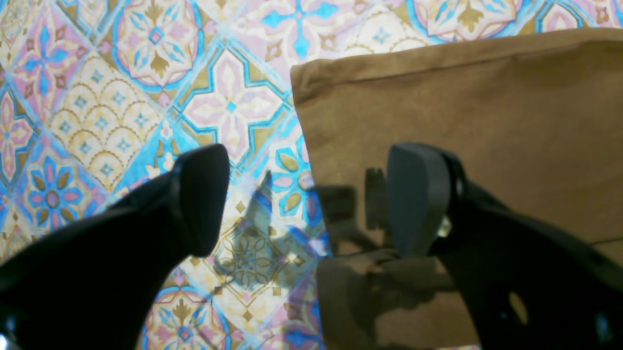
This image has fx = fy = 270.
<question>Is it more than 9 cm from the camera to the spot at pixel [342, 18]? (Y/N)</question>
<answer>Y</answer>
<question>For this image, determine the depth of the spot at pixel [111, 201].</question>
<answer>I'd say 24.0 cm.</answer>
<question>Need to know the nearer one: the spot at pixel [406, 294] or the spot at pixel [125, 118].</question>
<answer>the spot at pixel [406, 294]</answer>
